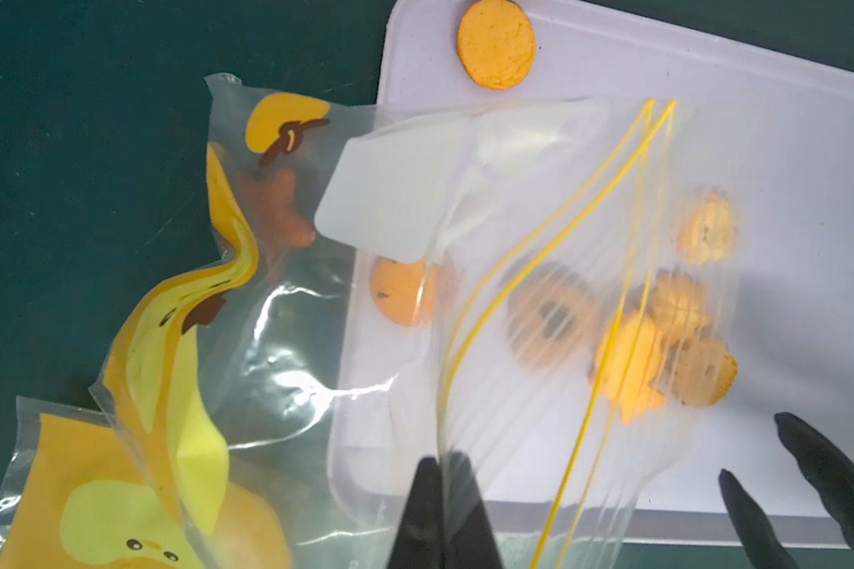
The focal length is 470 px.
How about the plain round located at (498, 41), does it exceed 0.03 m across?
yes
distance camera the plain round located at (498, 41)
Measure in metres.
0.238
